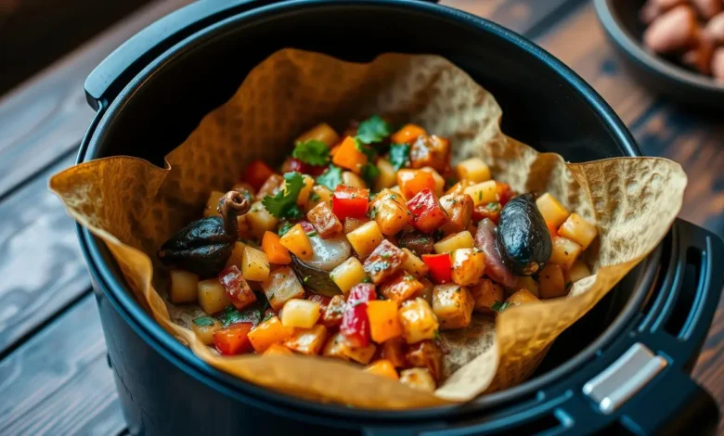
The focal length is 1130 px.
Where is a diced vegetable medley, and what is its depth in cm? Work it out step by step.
Location: (370, 250)
Edge pixels: (162, 261), (597, 231)
Apparent span = sqrt((597 - 162)**2 + (261 - 231)**2) = 436 px
Actual span ~ 18.2 cm
Distance = focal length * actual span / apparent span = 1130 * 18.2 / 436 = 47.2 cm
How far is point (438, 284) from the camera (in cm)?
46.8
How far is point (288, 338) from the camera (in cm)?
44.7
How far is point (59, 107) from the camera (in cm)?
61.6
